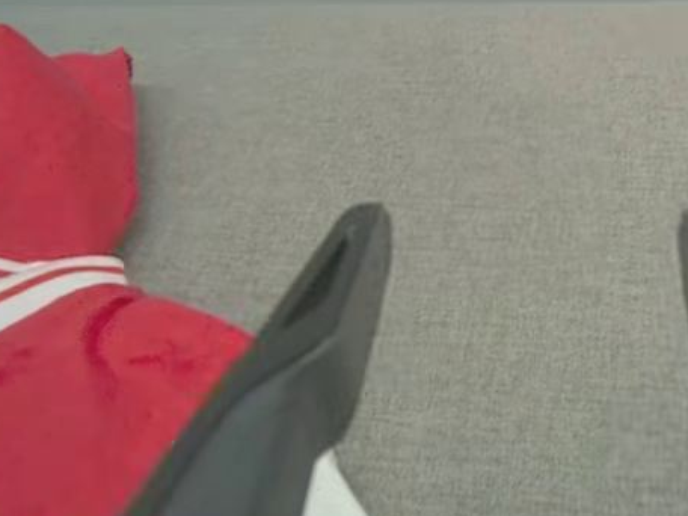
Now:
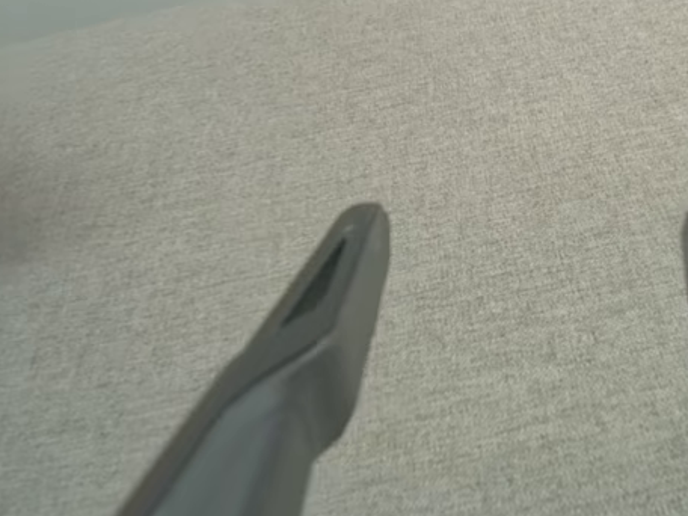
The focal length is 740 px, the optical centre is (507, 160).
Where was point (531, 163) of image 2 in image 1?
[608, 366]
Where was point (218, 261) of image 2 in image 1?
hidden
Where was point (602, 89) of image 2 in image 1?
out of view
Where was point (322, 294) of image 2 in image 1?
on the gripper
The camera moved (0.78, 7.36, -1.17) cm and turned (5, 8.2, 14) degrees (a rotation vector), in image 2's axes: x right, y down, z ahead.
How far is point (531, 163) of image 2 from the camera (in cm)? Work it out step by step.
Same point in image 1: (608, 366)
Lens distortion: small
With the camera's turn undone = (608, 366) rotated by (-5, -8.2, -14) degrees = (559, 415)
Parallax in y = 415 - 163 = 252 px
Pixels from centre = 415 - 160 = 255 px
Depth = (focal length * move down - pixels from centre * move ahead) / parallax = (740 * 7.36 - 255 * (-1.17)) / 252 = (5446.4 - (-298.35)) / 252 = 5744.75 / 252 = 22.8 cm
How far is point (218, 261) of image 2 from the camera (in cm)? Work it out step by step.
Same point in image 1: hidden, so can't triangulate
Estimated depth: about 21.6 cm
